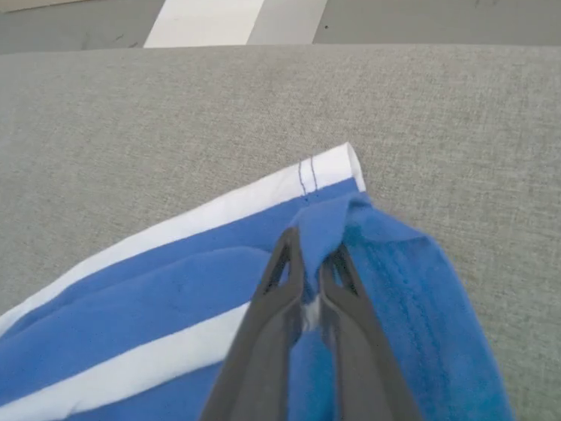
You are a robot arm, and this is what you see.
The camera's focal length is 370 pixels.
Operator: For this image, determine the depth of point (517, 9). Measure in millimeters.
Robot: Depth: 506mm.
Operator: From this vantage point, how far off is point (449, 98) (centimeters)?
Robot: Approximately 15.1cm.
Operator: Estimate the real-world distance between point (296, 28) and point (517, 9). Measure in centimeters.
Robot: Looks like 33.2cm.
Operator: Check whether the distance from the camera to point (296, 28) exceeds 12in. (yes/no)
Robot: yes
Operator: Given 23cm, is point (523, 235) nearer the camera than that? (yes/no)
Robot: yes
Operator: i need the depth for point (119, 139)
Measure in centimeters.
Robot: About 22.7cm.
